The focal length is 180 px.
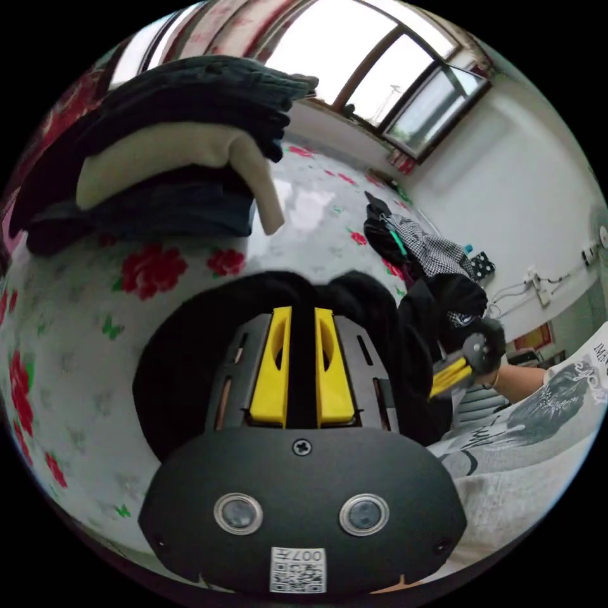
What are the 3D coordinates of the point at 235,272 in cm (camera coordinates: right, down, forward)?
(-16.0, -8.3, 38.0)

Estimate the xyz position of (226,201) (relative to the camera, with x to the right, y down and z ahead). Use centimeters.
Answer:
(-15.0, -20.2, 27.7)

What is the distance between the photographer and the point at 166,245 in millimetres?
331

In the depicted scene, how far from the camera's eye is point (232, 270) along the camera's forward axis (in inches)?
14.87

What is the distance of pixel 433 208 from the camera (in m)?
1.50

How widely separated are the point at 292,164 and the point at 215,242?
82.5 centimetres

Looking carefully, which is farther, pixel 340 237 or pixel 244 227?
pixel 340 237

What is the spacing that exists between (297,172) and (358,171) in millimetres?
1058

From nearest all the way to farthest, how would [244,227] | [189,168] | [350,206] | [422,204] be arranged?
1. [189,168]
2. [244,227]
3. [350,206]
4. [422,204]

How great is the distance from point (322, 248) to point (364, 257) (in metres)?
0.18

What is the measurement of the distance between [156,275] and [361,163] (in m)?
2.23

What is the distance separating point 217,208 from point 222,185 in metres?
0.04

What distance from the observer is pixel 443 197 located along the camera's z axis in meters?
1.35

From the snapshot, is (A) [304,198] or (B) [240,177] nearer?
(B) [240,177]

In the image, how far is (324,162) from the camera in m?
1.11

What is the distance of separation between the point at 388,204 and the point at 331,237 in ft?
3.41

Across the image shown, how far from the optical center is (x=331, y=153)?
4.555 feet

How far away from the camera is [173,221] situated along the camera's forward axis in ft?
0.87

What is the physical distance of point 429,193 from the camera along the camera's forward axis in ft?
4.87

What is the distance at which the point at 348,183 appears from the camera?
103.3cm

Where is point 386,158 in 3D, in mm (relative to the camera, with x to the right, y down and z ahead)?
(942, -1768, 1512)

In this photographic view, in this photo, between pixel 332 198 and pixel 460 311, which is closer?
pixel 460 311

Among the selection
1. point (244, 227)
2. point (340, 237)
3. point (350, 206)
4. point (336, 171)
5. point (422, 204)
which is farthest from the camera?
point (422, 204)
